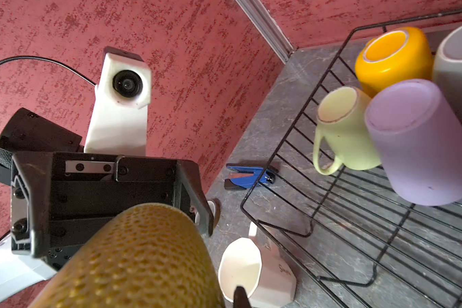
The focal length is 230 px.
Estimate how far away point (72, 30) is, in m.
0.501
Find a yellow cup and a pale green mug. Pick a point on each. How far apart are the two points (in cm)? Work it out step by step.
Yellow cup: at (394, 59), depth ≈ 27.9 cm
Pale green mug: at (342, 107), depth ≈ 29.7 cm
Difference in the image plane ≈ 7.4 cm
Depth difference = 29.7 − 27.9 = 1.8 cm
Straight-line distance = √(difference in the image plane² + depth difference²) = √(7.4² + 1.8²) = 7.6 cm
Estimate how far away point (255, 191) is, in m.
0.540
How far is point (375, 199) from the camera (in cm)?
34.2
